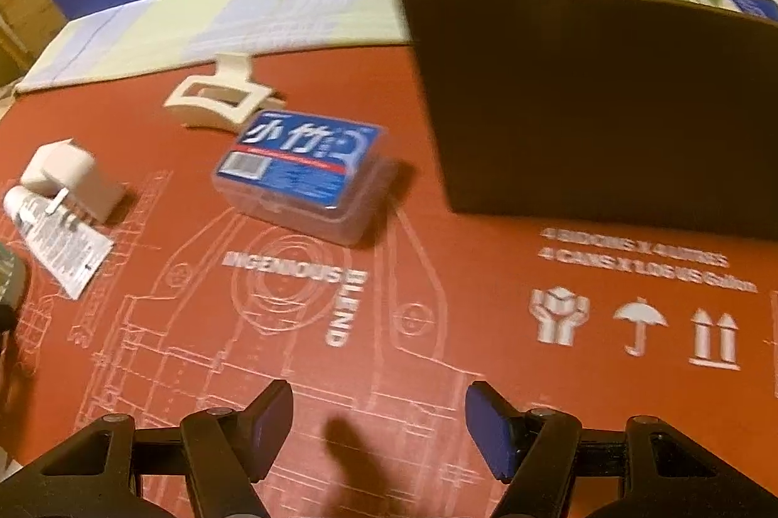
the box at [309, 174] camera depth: 20.9 cm
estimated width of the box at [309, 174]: 5.8 cm
